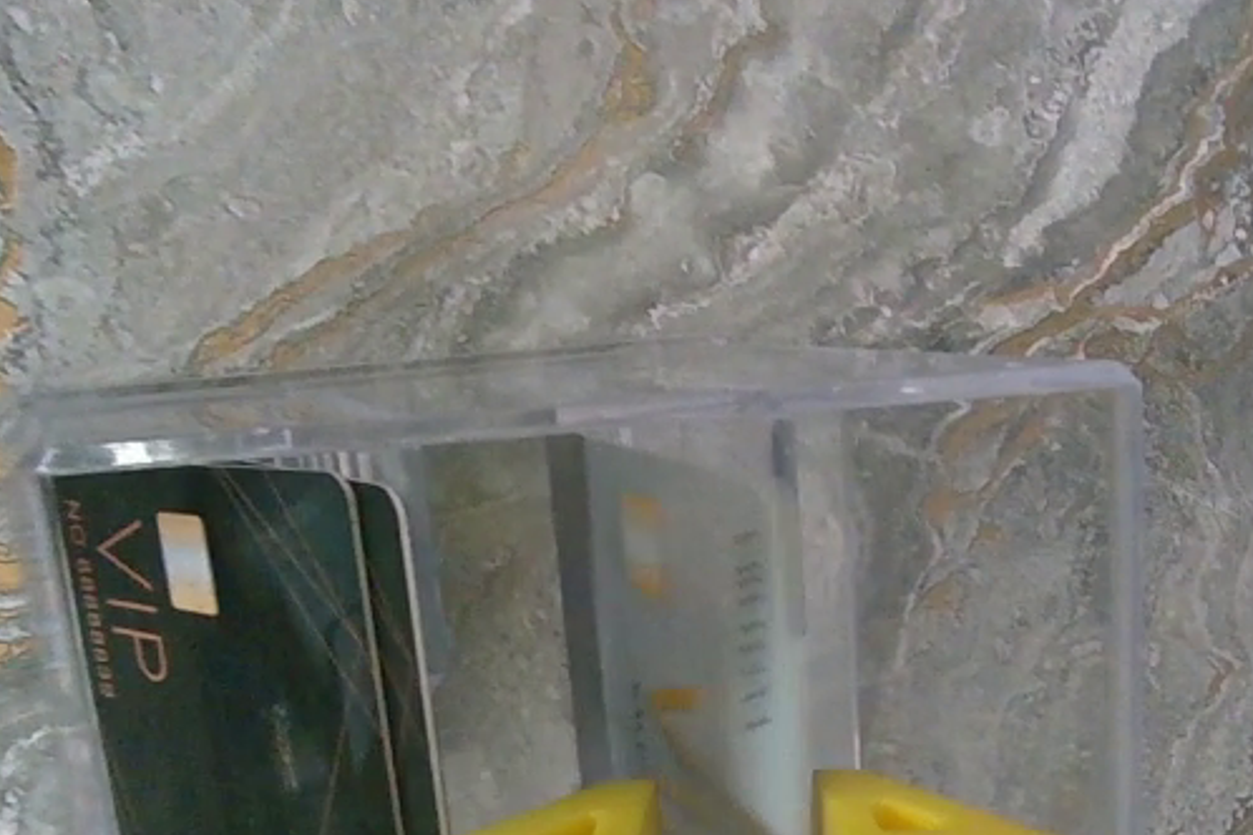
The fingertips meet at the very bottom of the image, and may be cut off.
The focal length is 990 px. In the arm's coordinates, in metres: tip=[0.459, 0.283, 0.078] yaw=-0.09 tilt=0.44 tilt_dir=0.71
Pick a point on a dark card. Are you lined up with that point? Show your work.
Dark card: pixel (215, 579)
Going straight down, the gripper lands at: (731, 812)
Gap right in the picture ~ -0.047 m
Gap up in the picture ~ 0.022 m
Picture right, in the arm's axes = (cos(yaw), sin(yaw)) = (cos(-0.09), sin(-0.09)) = (0.996, -0.090)
Picture up, in the arm's axes = (-sin(yaw), cos(yaw)) = (0.090, 0.996)
Move = gap right * picture right + gap up * picture up = -0.047 * (0.996, -0.090) + 0.022 * (0.090, 0.996) = (-0.045, 0.026) m
Goal = tip + move = (0.459, 0.283) + (-0.045, 0.026) = (0.414, 0.309) m
Distance to move = sqrt((-0.045)**2 + 0.026**2) = 0.052 m
Lined up (within 0.02 m)? 0.052 >= 0.02, so no
